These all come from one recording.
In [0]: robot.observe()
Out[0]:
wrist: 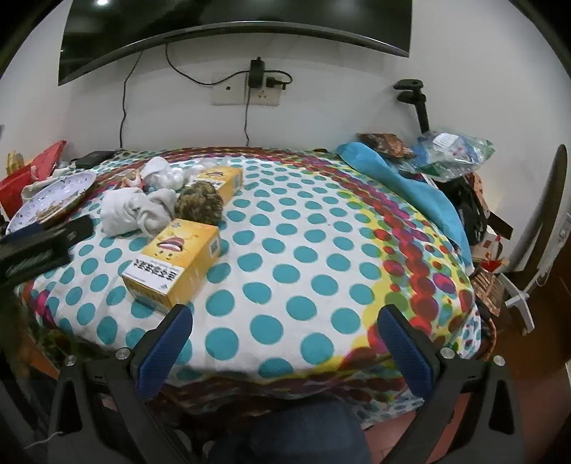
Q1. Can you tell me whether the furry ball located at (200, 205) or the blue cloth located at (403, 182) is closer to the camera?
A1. the furry ball

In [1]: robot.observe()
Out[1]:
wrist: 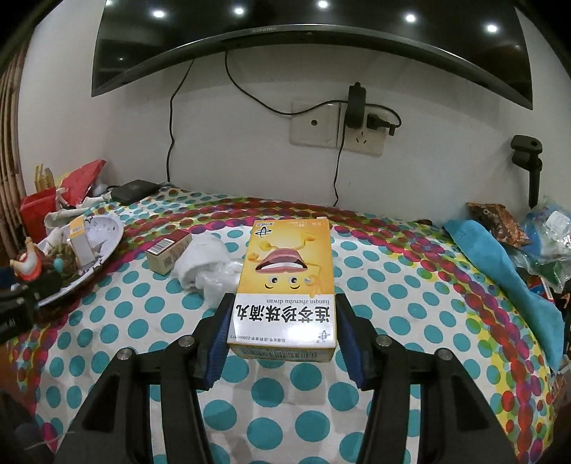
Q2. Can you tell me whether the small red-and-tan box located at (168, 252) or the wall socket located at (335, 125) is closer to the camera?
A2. the small red-and-tan box

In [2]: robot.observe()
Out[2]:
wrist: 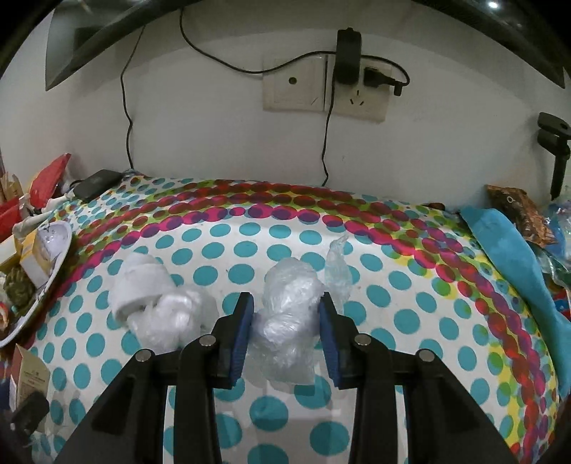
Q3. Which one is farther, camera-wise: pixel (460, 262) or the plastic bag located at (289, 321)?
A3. pixel (460, 262)

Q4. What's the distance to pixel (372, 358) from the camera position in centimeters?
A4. 6.5 centimetres

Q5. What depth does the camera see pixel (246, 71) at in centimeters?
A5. 23.4 centimetres

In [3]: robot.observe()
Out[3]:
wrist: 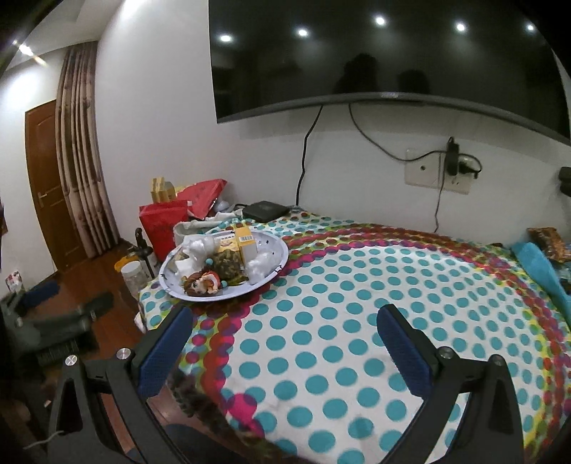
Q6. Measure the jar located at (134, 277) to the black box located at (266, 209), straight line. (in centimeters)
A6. 45.3 centimetres

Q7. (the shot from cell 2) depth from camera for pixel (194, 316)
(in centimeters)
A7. 13.2 centimetres

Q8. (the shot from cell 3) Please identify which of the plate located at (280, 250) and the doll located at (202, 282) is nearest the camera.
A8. the doll

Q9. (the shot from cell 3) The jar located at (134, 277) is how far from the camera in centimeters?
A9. 53.4 centimetres

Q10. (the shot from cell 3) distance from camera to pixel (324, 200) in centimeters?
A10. 60.9 centimetres

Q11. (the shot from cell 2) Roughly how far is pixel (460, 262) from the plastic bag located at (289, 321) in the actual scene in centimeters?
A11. 23.4 centimetres

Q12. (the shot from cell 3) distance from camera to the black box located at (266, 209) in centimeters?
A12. 64.5 centimetres

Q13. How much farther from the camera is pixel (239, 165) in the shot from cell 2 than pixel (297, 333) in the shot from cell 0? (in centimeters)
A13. 18.6 centimetres

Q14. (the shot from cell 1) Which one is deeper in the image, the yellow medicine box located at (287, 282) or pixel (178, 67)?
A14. pixel (178, 67)

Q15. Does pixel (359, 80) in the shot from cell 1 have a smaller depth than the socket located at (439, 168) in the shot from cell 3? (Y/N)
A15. Y

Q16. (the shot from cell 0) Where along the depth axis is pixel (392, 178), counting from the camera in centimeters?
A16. 36.0 centimetres

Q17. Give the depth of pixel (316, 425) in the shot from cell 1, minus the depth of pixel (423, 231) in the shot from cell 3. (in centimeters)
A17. -37.3 centimetres

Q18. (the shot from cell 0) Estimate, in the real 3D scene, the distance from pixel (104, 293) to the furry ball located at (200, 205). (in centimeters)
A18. 13.5 centimetres

